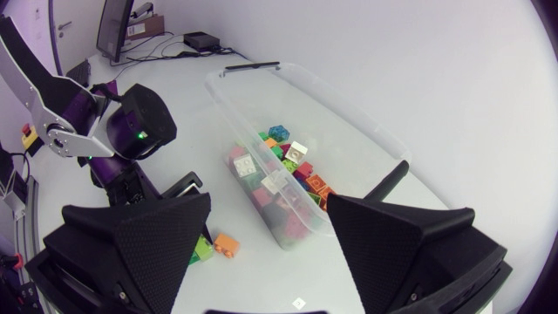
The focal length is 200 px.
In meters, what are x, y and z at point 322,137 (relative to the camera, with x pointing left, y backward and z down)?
(-0.088, -0.335, -0.017)

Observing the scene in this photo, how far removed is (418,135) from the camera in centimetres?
42.9

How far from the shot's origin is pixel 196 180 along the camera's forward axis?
237mm

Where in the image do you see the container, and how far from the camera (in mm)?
(350, 131), 292 mm

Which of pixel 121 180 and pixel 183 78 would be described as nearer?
pixel 121 180

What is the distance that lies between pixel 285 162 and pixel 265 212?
0.121 metres

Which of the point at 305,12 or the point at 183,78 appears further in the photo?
the point at 183,78

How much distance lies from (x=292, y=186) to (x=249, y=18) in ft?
2.689

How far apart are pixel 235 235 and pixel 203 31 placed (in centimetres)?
120.5

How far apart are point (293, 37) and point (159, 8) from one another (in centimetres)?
202.5

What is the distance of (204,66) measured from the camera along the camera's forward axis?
71.9cm

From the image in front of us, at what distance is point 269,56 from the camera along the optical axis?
0.735 m

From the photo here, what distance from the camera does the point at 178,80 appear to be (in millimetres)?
611

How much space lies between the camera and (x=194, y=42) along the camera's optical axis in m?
0.838

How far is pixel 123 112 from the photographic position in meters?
0.155

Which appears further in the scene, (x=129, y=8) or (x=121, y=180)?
(x=129, y=8)

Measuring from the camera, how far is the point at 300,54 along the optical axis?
2.059 ft

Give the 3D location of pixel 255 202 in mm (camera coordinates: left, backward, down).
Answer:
(25, -314, 91)
